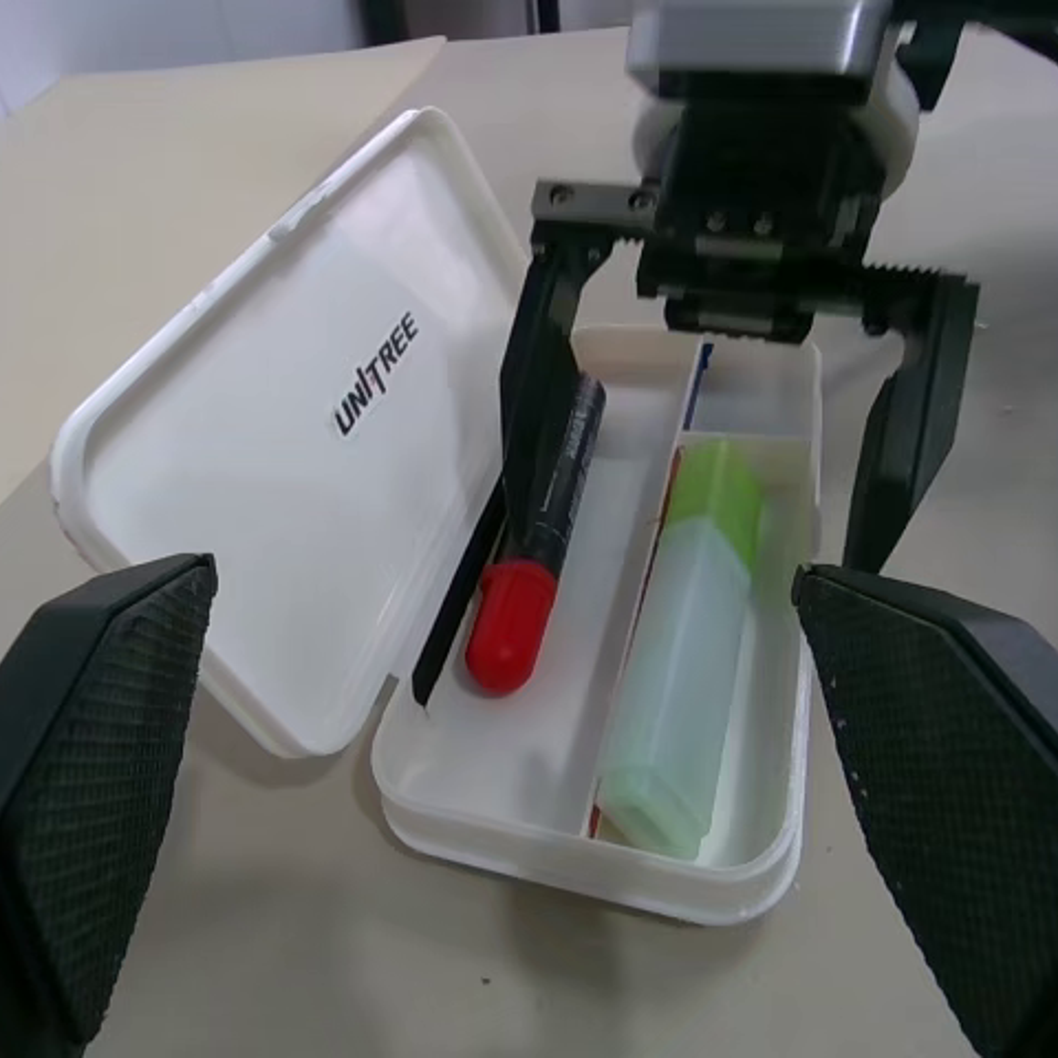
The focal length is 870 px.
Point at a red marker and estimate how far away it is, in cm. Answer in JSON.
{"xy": [530, 543], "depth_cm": 22.7}
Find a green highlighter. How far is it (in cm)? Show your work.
Pixel: (682, 653)
Endpoints: (635, 636), (741, 656)
Size in pixels = sqrt((741 - 635)^2 + (656 - 636)^2) = 108 px
True size ≈ 2.4 cm
Distance = focal length * true size / size in pixels = 870 * 2.4 / 108 = 19.3 cm
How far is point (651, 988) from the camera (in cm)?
15.2
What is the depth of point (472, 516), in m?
0.245
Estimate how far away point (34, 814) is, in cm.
6.1
